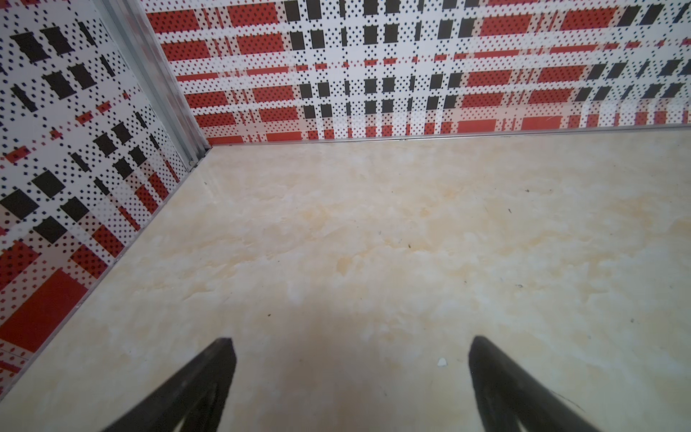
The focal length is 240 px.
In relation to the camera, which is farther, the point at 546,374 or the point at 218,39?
the point at 218,39

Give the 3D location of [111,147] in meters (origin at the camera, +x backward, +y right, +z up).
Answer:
(-0.324, -0.320, 0.083)

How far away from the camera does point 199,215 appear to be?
12.15 inches

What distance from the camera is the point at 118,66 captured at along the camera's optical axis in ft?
1.100

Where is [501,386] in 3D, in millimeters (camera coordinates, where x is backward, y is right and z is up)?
(-74, 46, -49)

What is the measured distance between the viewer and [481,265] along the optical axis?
0.233 meters

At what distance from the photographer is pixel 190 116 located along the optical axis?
1.410 ft

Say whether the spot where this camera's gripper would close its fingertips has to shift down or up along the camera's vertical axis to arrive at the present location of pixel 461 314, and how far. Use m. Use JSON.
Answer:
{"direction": "down", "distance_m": 0.027}

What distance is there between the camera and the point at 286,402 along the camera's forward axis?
0.168 metres

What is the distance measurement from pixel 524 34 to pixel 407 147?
226 mm

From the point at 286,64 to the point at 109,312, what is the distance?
1.206 feet

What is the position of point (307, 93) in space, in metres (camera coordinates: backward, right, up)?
(-0.417, -0.074, 0.193)

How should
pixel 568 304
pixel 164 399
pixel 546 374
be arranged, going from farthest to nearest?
pixel 568 304 → pixel 546 374 → pixel 164 399

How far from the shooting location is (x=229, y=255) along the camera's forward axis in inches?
10.29

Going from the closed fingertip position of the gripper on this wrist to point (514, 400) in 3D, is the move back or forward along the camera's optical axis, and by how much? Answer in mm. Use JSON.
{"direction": "back", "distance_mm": 25}

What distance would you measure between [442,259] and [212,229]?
26.2 cm

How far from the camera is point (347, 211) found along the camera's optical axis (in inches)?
11.69

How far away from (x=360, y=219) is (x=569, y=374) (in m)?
0.208

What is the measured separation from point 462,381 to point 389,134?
38.8cm

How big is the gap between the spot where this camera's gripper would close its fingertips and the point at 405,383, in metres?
0.106

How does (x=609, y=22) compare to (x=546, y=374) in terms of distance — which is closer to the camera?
(x=546, y=374)

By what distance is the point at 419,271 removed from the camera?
233 mm

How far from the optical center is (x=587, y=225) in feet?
0.852

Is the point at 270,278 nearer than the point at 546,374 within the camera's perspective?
No

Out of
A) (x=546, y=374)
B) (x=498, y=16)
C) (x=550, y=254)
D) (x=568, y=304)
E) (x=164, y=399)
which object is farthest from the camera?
(x=498, y=16)

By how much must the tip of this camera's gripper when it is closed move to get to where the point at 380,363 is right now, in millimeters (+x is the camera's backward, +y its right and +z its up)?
(-87, 23, -53)

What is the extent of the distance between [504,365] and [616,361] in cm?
18.0
